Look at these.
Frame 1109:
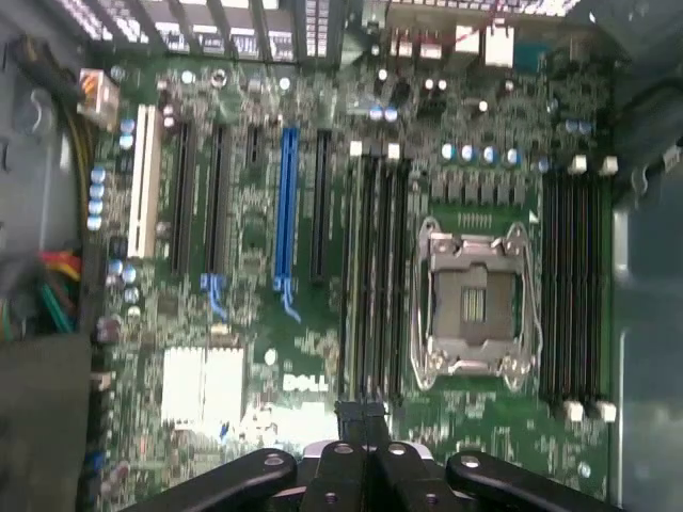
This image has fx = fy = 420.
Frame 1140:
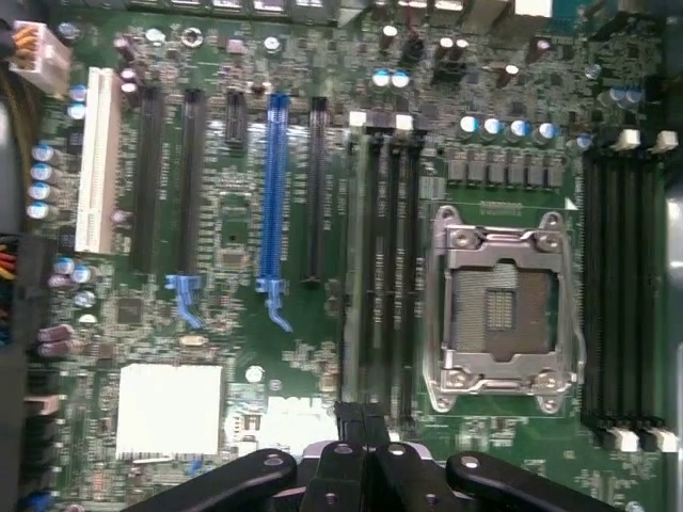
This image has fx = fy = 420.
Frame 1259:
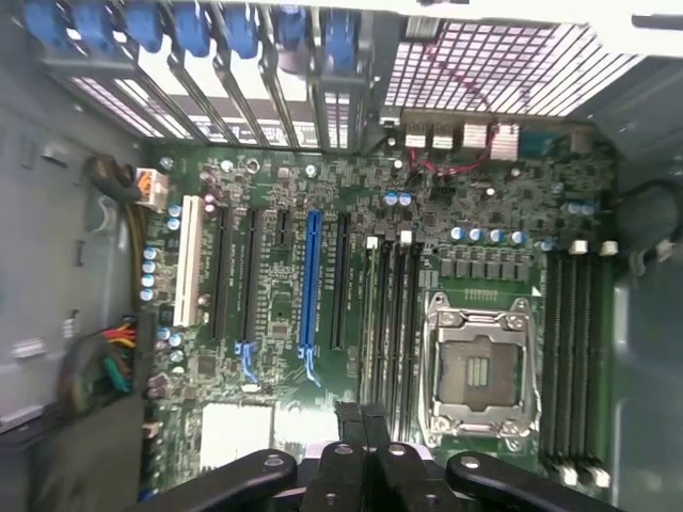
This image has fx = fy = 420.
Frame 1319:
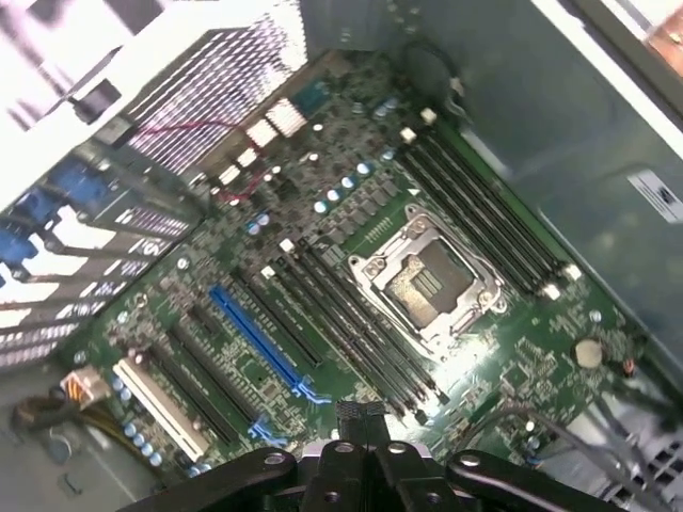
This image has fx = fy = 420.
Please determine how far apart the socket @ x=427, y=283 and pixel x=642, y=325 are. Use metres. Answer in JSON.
{"value_m": 0.155}
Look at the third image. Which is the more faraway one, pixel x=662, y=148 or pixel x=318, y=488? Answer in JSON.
{"value": "pixel x=662, y=148"}
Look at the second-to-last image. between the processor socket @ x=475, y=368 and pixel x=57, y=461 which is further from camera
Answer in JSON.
{"value": "processor socket @ x=475, y=368"}
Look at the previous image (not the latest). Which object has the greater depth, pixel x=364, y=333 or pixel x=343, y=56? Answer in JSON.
{"value": "pixel x=364, y=333"}
